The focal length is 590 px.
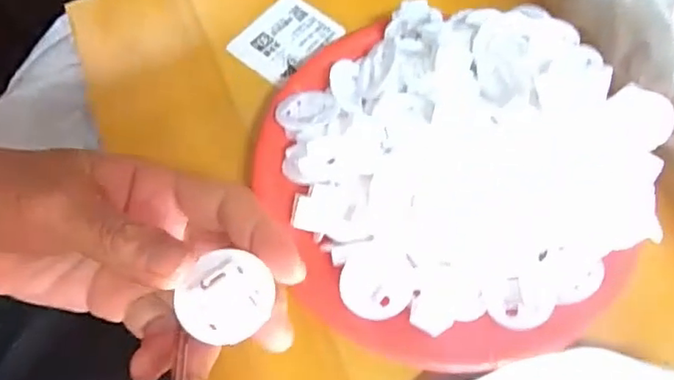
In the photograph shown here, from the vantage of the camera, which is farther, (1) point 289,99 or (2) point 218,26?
(2) point 218,26

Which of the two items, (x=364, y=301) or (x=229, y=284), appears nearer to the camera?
(x=229, y=284)

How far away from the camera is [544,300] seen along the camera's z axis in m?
0.275

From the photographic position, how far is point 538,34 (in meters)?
0.288

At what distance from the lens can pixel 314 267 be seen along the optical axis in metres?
0.284

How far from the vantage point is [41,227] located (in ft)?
0.696

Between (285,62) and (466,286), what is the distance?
17.2cm

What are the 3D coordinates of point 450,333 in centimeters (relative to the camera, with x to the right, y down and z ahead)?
(5.3, 6.7, 27.0)

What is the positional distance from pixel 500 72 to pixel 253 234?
0.497ft

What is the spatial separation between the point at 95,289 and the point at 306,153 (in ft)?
0.364

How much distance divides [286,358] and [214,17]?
220mm

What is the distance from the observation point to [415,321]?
0.271 meters

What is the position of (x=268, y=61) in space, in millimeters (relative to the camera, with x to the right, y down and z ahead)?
(-41, -77, 359)

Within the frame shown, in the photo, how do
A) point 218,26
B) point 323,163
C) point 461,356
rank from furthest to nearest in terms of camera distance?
point 218,26, point 323,163, point 461,356

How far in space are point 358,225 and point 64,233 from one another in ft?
0.438

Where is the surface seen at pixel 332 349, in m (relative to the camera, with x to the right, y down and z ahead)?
(-0.002, 0.077, 0.282)

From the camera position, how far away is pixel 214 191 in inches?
8.93

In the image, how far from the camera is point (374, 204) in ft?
0.960

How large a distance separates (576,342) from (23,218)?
0.760 ft

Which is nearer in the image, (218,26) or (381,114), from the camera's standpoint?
(381,114)

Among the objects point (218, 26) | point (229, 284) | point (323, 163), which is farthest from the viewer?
point (218, 26)

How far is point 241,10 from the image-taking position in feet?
1.266

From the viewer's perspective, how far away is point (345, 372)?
279 mm
